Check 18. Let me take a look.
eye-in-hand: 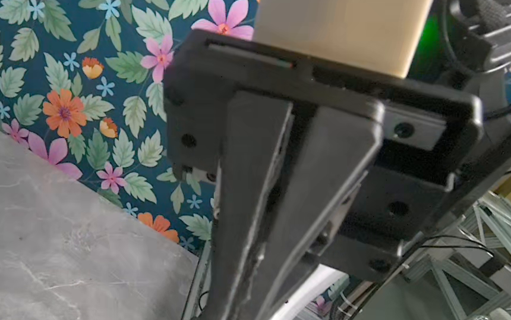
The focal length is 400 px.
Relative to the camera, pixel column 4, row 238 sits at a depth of 20 in.
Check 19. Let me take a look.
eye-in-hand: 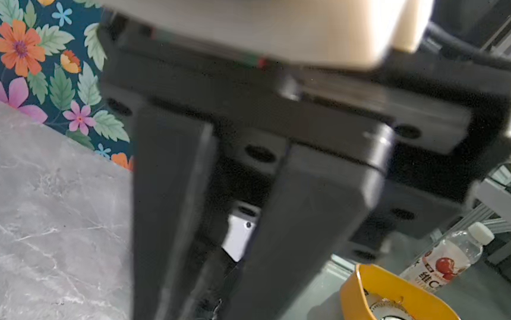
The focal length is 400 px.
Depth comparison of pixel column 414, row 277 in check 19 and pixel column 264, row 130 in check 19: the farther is pixel column 414, row 277 in check 19.
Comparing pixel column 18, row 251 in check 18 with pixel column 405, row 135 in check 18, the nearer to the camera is pixel column 405, row 135 in check 18.
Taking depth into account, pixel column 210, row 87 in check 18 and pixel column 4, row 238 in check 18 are 20 in apart.
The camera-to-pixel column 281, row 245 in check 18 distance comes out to 5 in.
